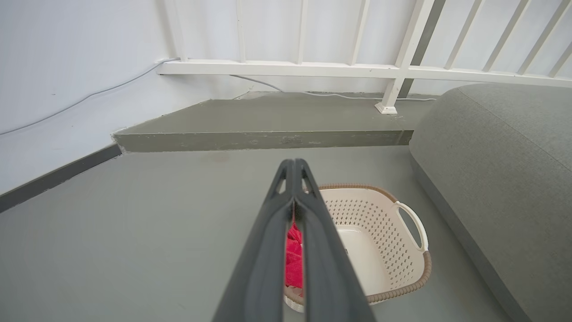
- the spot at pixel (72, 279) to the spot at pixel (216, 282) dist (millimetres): 305
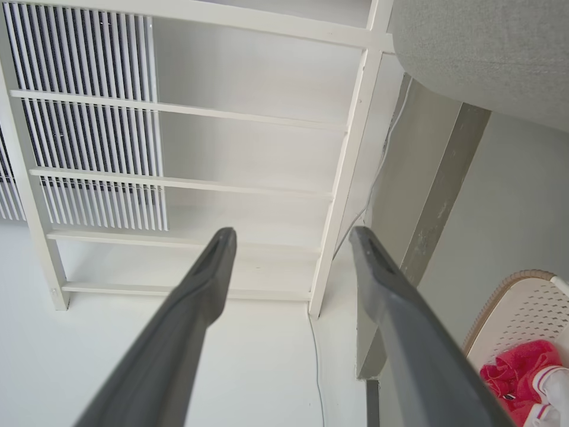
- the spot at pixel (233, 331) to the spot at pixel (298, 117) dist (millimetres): 746
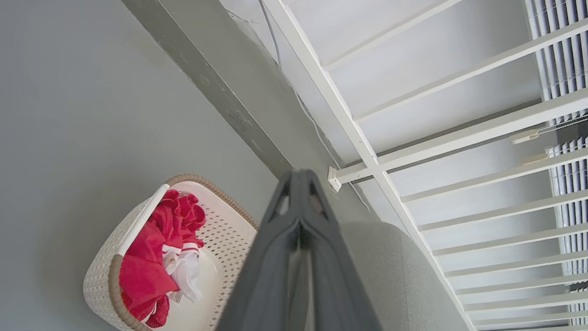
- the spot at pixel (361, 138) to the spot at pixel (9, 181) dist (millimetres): 797
